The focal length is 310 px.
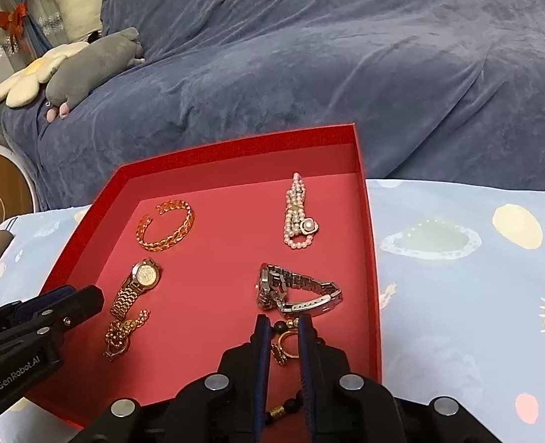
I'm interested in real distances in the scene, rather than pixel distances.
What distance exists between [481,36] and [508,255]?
70.0 cm

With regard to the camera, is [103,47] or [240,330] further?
[103,47]

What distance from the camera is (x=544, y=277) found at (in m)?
0.15

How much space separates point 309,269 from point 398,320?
0.07 metres

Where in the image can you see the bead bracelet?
(290, 405)

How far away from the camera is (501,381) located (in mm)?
116

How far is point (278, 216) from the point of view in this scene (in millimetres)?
250

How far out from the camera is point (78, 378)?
0.18m

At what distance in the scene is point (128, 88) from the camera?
77.6 cm

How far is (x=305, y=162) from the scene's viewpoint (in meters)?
0.27

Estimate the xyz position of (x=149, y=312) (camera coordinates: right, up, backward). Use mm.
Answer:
(-93, -67, -212)

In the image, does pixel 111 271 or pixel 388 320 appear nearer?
pixel 388 320

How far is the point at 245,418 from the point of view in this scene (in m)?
0.07

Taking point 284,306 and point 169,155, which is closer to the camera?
point 284,306

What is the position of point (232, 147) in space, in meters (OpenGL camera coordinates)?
(-0.035, 0.066, -0.266)

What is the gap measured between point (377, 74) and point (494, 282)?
0.52 m

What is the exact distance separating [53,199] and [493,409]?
1335mm

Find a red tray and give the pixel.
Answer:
(370, 268)

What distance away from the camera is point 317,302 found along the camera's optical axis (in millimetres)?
173
